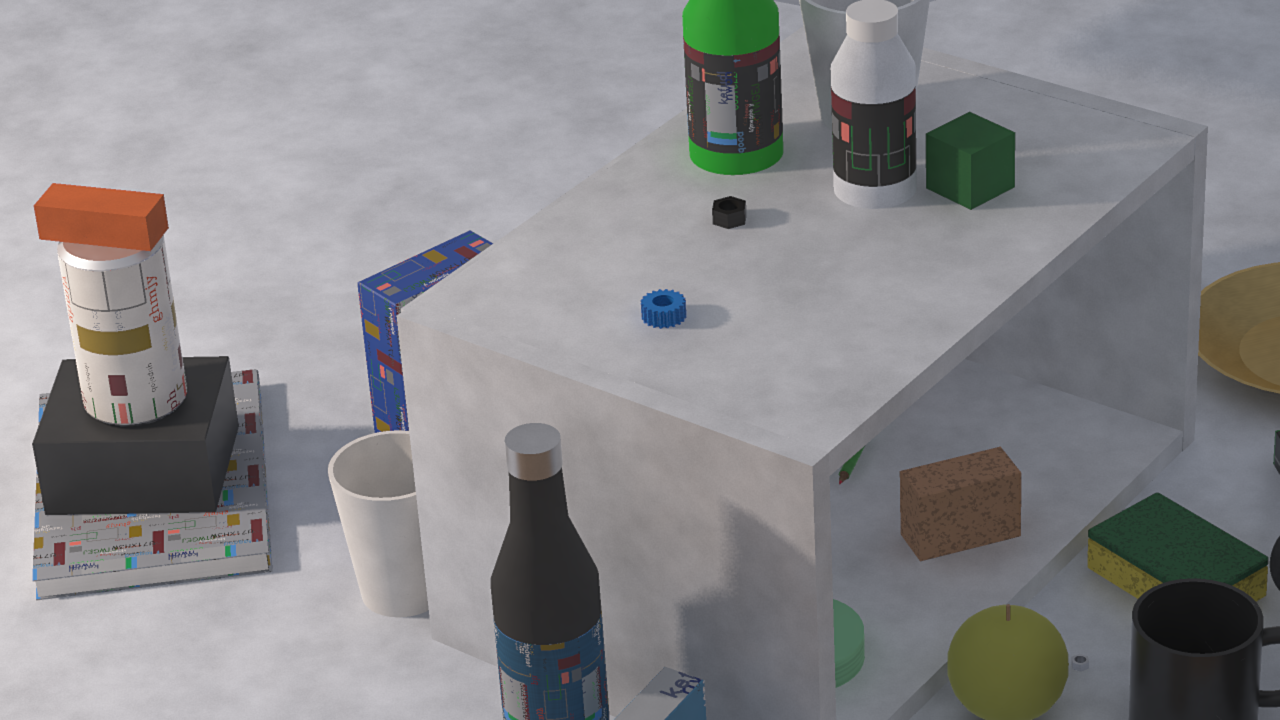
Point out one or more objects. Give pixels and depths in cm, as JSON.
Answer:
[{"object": "nut", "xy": [729, 212], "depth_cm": 196.1}, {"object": "bottle", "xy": [873, 110], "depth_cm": 194.0}]

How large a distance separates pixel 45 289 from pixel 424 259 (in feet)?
1.43

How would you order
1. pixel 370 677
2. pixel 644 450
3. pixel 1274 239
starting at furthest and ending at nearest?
pixel 1274 239, pixel 370 677, pixel 644 450

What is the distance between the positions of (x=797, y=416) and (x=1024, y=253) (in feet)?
0.69

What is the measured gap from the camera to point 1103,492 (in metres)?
2.09

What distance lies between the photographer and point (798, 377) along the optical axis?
182.6 cm

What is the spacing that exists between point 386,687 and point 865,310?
1.220 ft

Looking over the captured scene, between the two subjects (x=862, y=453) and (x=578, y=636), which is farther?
(x=862, y=453)

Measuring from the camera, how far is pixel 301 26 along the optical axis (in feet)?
8.96

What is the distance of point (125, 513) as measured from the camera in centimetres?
212.7

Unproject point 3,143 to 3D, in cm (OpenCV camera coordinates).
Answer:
(-49.3, -16.8, 258.9)

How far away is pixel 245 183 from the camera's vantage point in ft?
8.25

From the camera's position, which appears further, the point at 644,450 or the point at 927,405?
the point at 927,405

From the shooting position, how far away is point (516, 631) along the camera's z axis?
5.992 feet

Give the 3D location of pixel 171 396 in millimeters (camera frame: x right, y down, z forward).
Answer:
(-296, 23, 2110)

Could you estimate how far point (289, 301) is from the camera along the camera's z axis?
236.8 cm

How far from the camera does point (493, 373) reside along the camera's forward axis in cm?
187.4

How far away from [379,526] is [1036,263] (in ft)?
1.38
